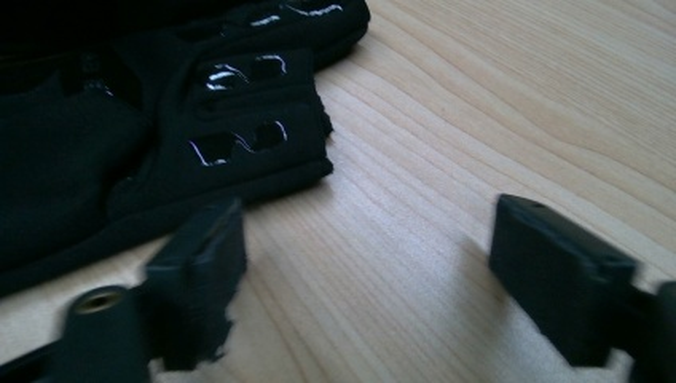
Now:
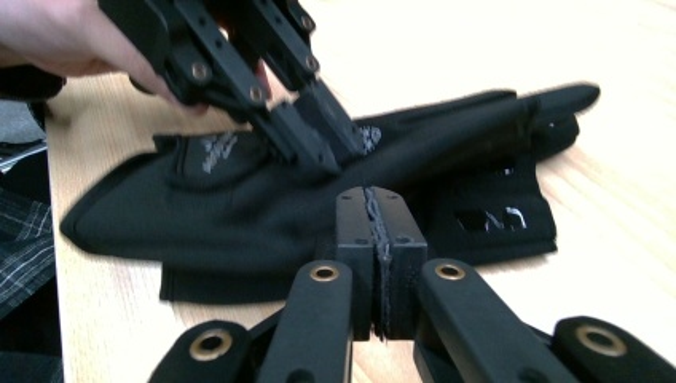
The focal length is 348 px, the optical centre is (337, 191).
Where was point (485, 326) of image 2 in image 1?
on the gripper
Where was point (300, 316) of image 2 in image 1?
on the gripper
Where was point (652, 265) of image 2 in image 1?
[482, 94]
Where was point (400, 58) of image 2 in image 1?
out of view
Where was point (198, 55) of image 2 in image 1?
out of view
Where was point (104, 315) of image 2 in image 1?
out of view
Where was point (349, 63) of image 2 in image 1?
out of view
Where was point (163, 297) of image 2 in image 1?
out of view
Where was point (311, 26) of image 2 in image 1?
out of view
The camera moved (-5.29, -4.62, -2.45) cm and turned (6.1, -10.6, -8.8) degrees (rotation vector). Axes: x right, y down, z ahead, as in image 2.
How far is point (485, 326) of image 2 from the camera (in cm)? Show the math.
Same point in image 1: it moves with the camera, so can't triangulate
Estimated depth ≈ 5.3 cm
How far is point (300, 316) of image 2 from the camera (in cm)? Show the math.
Same point in image 1: it moves with the camera, so can't triangulate
Estimated depth ≈ 5.6 cm
